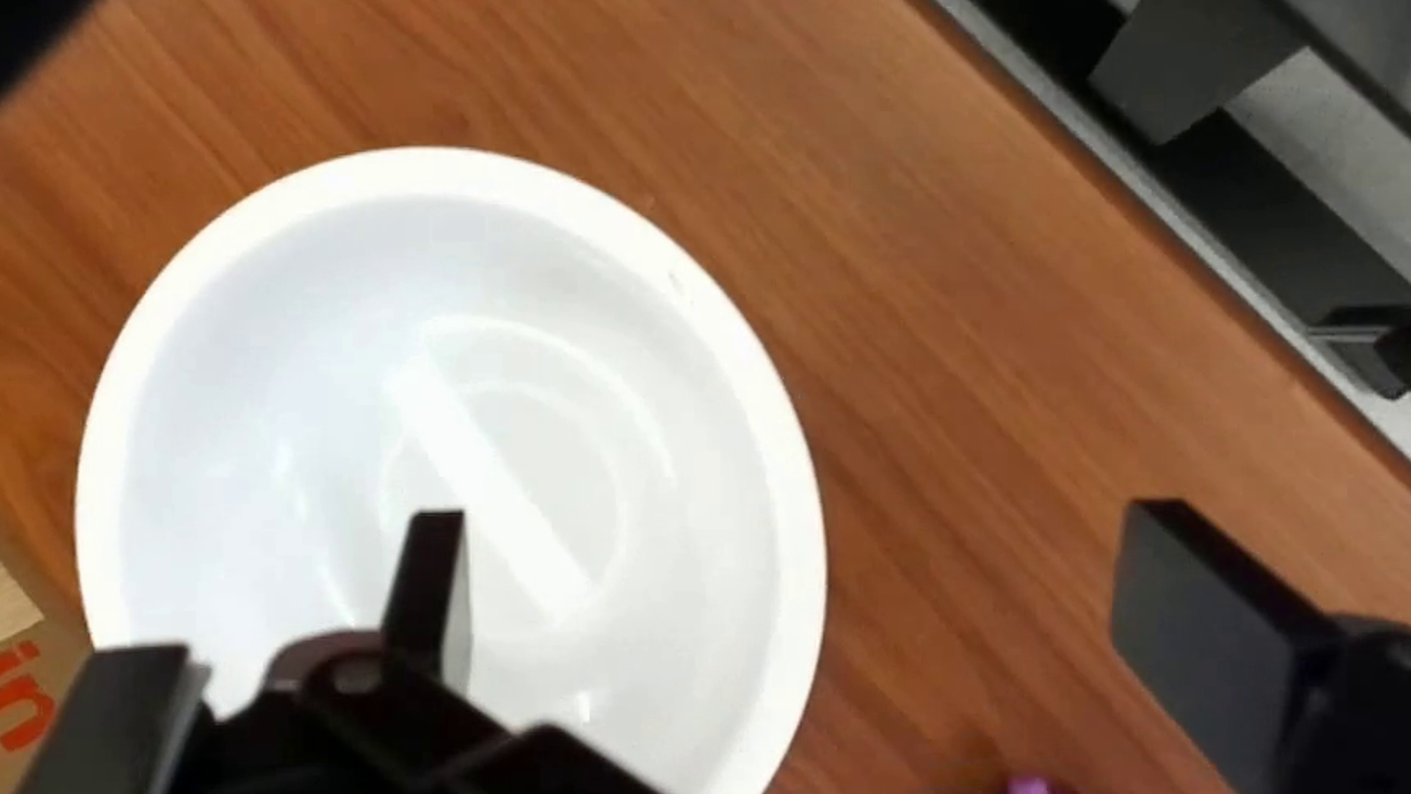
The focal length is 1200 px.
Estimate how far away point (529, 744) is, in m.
0.096
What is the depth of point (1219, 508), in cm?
32.2
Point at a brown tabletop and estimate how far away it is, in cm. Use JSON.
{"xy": [933, 265], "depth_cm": 33.9}
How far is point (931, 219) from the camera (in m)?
0.338
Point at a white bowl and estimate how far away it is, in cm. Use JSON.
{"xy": [476, 445], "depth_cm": 37.9}
